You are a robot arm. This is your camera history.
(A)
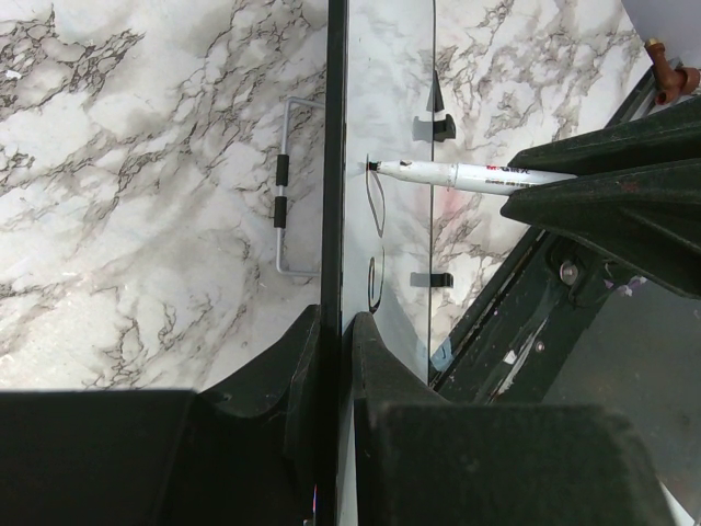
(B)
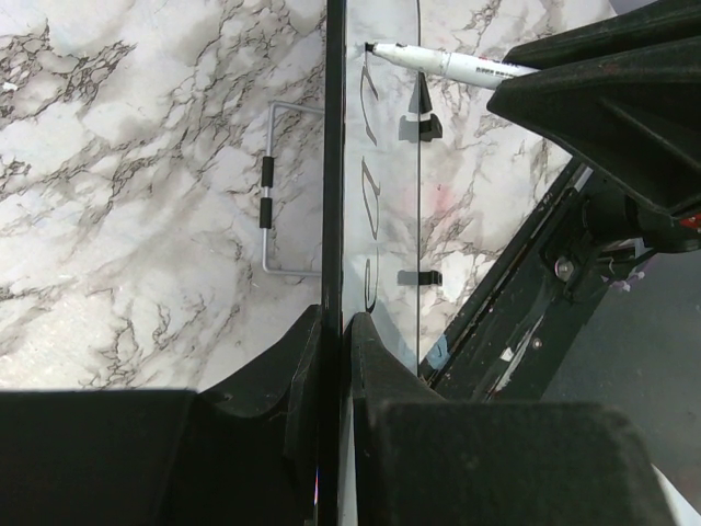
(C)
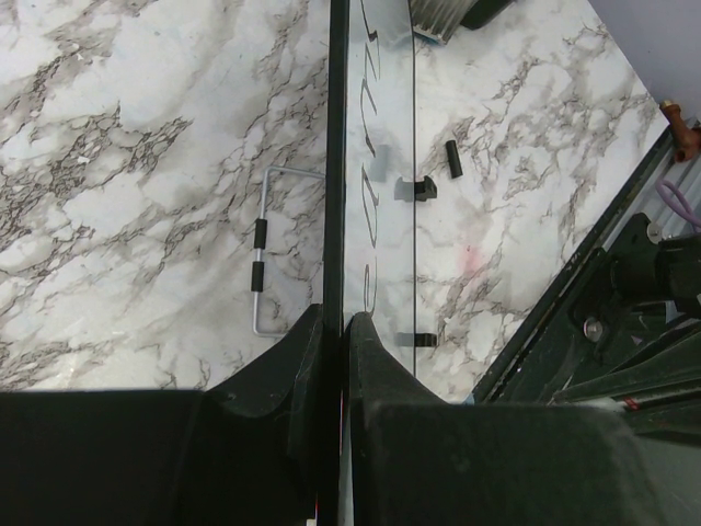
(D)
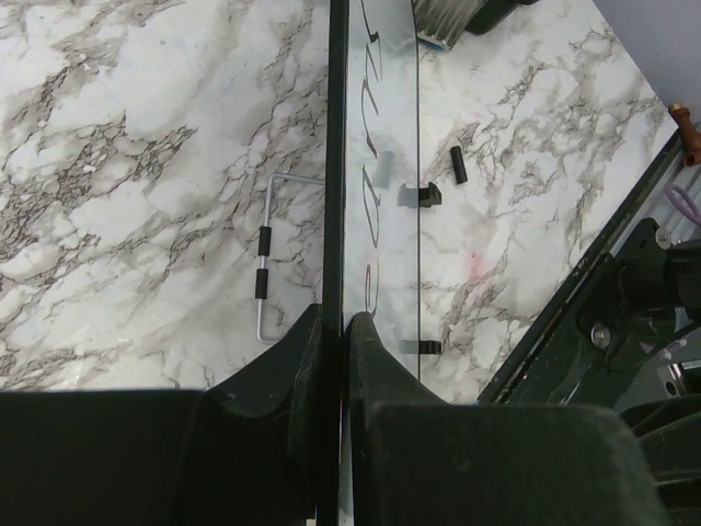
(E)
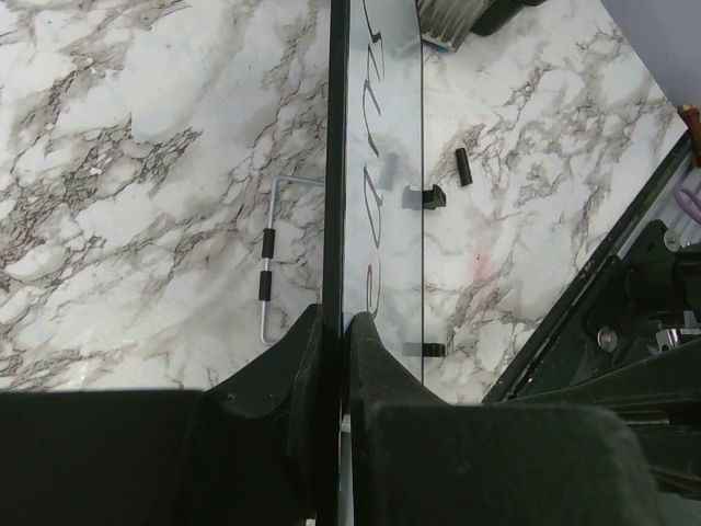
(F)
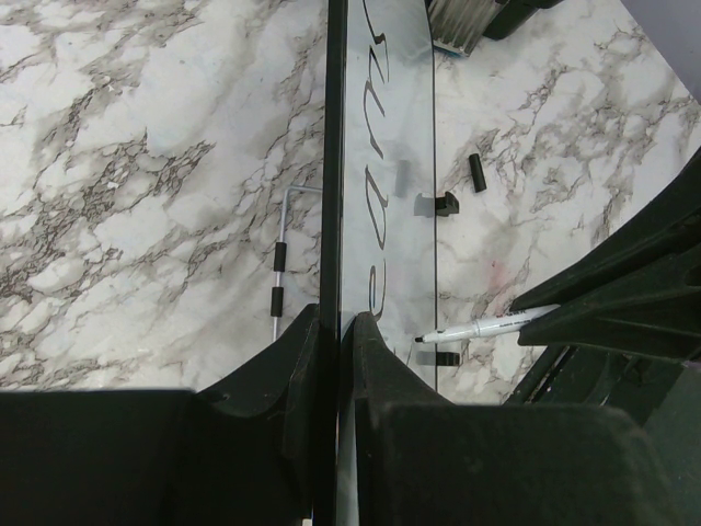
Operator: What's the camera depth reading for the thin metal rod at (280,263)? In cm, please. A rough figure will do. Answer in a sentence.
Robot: I'd say 38 cm.
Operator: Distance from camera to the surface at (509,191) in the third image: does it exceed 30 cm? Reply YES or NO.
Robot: YES
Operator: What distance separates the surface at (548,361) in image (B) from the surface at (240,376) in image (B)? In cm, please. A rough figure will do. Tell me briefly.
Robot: Straight line: 49 cm.
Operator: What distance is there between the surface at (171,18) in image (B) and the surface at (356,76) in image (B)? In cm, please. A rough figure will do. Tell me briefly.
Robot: About 29 cm, straight-line.
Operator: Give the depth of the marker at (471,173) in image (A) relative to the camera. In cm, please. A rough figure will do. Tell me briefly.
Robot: Maybe 15 cm.
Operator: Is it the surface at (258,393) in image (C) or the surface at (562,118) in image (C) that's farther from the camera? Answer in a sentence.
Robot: It's the surface at (562,118) in image (C).
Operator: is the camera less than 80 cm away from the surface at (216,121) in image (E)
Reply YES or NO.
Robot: YES
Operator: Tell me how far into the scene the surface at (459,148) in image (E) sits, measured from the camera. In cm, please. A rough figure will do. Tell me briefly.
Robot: Roughly 47 cm from the viewpoint.
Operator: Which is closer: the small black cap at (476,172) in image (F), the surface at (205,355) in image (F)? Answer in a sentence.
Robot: It's the surface at (205,355) in image (F).
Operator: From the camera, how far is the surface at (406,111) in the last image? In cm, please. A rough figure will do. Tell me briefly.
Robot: Roughly 26 cm from the viewpoint.
